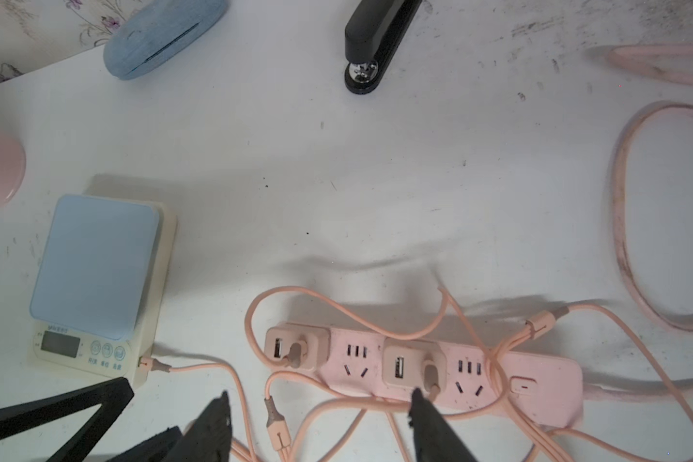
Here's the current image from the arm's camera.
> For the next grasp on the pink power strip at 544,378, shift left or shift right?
right
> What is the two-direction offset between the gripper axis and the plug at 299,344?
0.014 m to the left, then 0.078 m down
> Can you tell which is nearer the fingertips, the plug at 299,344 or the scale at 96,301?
plug
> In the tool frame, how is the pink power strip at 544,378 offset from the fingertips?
0.162 m to the right, then 0.105 m down, then 0.105 m forward
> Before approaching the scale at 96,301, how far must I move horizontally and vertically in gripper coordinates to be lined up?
0.219 m to the left, then 0.111 m down
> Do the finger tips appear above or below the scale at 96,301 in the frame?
below
